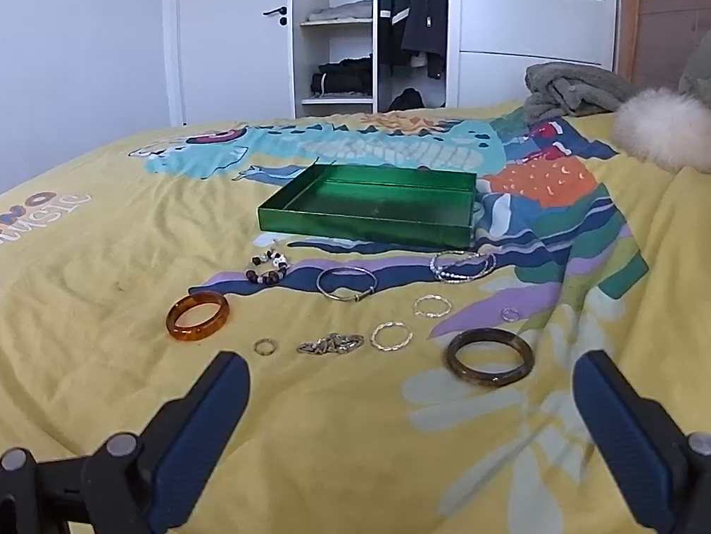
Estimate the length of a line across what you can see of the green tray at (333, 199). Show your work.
Physical span ≈ 31.4 cm
Opposite edges: (272, 195), (471, 213)
Apparent span = √((471 − 272)² + (213 − 195)²) = 200 px
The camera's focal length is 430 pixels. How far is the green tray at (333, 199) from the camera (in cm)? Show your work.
Distance from the camera = focal length × physical span ÷ apparent span = 430 × 31.4 ÷ 200 = 67.5 cm
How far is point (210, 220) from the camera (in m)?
0.63
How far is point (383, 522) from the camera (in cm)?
23.6
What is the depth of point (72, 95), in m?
1.69
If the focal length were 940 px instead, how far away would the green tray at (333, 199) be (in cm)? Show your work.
Distance from the camera = focal length × physical span ÷ apparent span = 940 × 31.4 ÷ 200 = 147.6 cm
